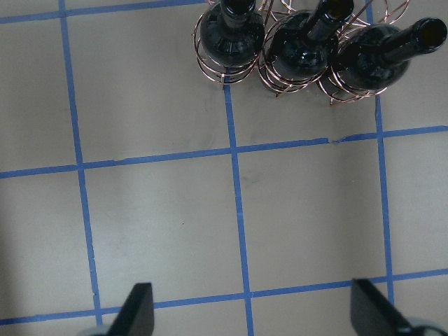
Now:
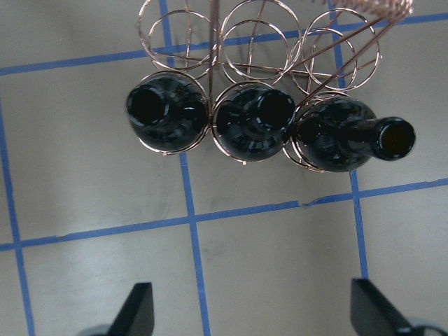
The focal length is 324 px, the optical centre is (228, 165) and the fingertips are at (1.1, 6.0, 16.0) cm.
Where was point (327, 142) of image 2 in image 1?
[367, 60]
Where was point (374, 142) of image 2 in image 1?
[414, 39]
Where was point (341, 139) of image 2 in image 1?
[379, 54]
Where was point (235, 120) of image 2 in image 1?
[291, 37]
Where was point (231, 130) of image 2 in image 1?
[286, 48]
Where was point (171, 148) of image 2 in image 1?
[232, 62]
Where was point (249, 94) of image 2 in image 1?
[301, 16]
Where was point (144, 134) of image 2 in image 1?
[214, 46]
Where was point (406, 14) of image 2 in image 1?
out of view
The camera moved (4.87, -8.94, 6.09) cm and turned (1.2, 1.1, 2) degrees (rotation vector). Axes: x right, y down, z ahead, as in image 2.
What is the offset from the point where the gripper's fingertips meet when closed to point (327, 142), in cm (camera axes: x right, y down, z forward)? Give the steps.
In image 1: (367, 60)
Lens distortion: small
Without the rotation = (367, 60) rotated by (-1.2, -1.1, -2) degrees = (355, 64)
Shift in y = 64 − 142 = -78 px
Pixels from centre = 64 − 165 = -101 px
Depth = (focal length × move down − pixels from centre × move ahead) ÷ shift = (324 × (-8.94) − (-101) × 6.09) ÷ (-78) = (-2896.56 − (-615.09)) ÷ (-78) = -2281.47 ÷ (-78) = 29.2 cm
Right of the camera = (x − centre x) × depth ÷ focal length = (327 − 228) × 29.2 ÷ 324 = 8.9 cm
Down from the camera = (y − centre y) × depth ÷ focal length = (142 − 165) × 29.2 ÷ 324 = -2.1 cm
Offset = (right, down, depth) − fingertips = (8.9, -2.1, 29.2) − (1.1, 6.0, 16.0) = (7.8, -8.1, 13.2) cm
Would closing now pinch that exact spot? no
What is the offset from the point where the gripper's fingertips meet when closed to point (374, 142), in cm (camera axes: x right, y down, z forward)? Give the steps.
In image 1: (414, 39)
Lens distortion: small
Without the rotation = (414, 39) rotated by (-1.2, -1.1, -2) degrees = (400, 42)
Shift in y = 42 − 142 = -100 px
Pixels from centre = 42 − 165 = -123 px
Depth = (focal length × move down − pixels from centre × move ahead) ÷ shift = (324 × (-8.94) − (-123) × 6.09) ÷ (-100) = (-2896.56 − (-749.07)) ÷ (-100) = -2147.49 ÷ (-100) = 21.5 cm
Right of the camera = (x − centre x) × depth ÷ focal length = (374 − 228) × 21.5 ÷ 324 = 9.7 cm
Down from the camera = (y − centre y) × depth ÷ focal length = (142 − 165) × 21.5 ÷ 324 = -1.5 cm
Offset = (right, down, depth) − fingertips = (9.7, -1.5, 21.5) − (1.1, 6.0, 16.0) = (8.6, -7.5, 5.5) cm
Would closing now pinch that exact spot? no
